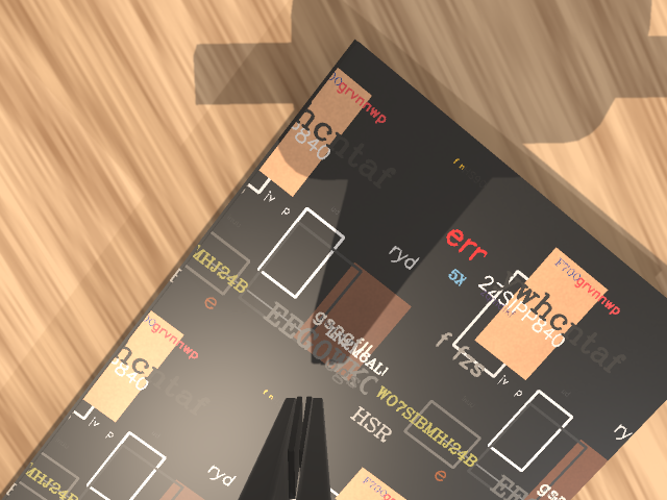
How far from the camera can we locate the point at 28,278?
0.182m

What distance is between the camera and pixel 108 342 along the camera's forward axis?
0.185 meters

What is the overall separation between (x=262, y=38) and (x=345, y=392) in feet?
0.317

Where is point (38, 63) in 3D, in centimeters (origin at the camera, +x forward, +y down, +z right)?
(17.0, -5.0, -7.9)

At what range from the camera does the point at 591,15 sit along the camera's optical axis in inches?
6.56

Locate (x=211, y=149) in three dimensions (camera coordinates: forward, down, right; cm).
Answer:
(17.4, -2.7, -3.3)

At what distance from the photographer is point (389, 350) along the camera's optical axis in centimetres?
16.9

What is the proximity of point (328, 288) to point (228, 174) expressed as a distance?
0.139 ft

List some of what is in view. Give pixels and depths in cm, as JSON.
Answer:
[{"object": "book", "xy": [375, 322], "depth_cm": 16.8}]

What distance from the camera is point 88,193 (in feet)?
0.580

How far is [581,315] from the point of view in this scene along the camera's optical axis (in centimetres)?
16.7

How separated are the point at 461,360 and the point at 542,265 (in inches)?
1.29

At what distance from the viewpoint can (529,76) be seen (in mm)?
170

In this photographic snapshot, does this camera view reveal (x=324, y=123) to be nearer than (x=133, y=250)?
Yes

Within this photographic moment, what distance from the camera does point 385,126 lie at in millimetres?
158
